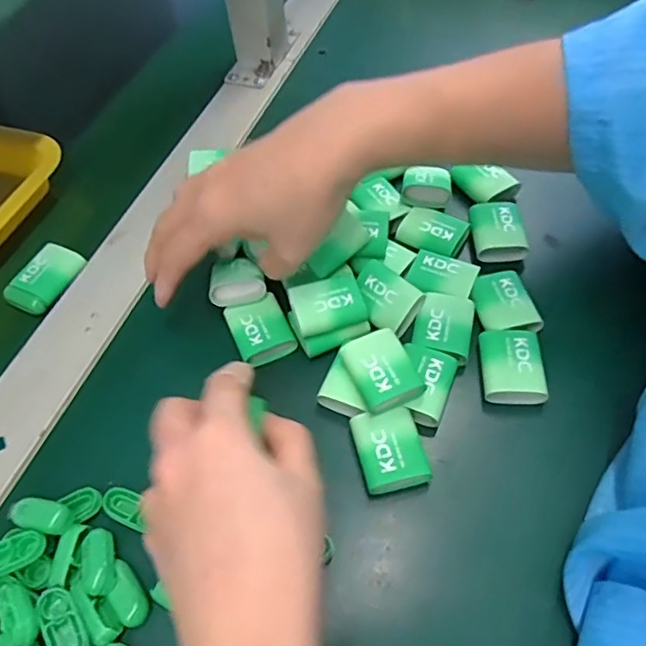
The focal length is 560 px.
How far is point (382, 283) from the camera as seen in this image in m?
0.348

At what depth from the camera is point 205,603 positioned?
0.650ft

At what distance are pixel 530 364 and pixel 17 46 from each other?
0.846 metres

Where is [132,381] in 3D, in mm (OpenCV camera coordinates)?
(-118, 36, 345)

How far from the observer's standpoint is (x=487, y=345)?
1.103 feet

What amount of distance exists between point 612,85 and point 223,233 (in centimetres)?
19.9

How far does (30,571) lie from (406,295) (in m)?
0.250

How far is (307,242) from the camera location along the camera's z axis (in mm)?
292

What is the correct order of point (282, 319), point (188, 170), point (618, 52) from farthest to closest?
point (188, 170)
point (282, 319)
point (618, 52)

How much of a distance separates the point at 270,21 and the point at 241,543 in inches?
18.06

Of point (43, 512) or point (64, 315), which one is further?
point (64, 315)

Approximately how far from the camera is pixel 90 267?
1.300 feet

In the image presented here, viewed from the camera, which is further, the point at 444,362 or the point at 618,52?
the point at 444,362

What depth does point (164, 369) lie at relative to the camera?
1.149 feet

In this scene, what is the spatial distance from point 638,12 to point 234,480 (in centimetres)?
27.6

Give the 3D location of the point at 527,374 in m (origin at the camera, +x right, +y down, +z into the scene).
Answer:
(0.117, 0.029, 0.321)

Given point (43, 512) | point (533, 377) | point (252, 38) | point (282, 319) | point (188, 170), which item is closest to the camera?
point (43, 512)

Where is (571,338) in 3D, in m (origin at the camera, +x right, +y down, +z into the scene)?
(0.157, 0.010, 0.354)

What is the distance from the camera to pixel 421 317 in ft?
1.134

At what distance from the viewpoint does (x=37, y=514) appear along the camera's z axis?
28.2 centimetres

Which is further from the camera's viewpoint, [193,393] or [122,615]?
[193,393]

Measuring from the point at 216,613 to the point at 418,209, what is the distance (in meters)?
0.289

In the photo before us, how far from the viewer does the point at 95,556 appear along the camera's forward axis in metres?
0.278
